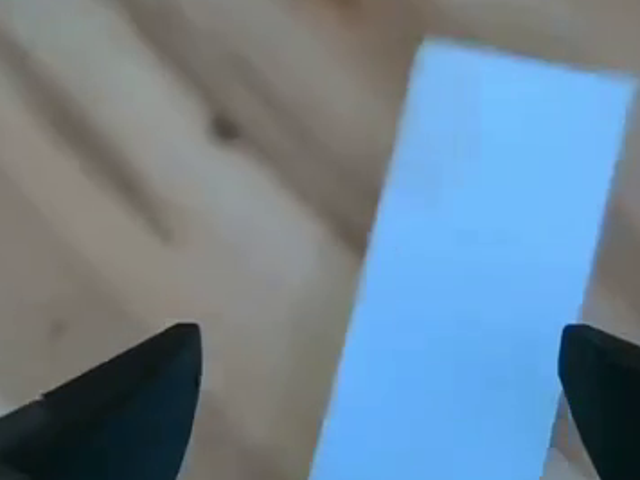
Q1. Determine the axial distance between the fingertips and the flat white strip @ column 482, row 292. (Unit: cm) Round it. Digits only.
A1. 3

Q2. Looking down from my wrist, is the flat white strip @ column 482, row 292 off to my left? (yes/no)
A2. No.

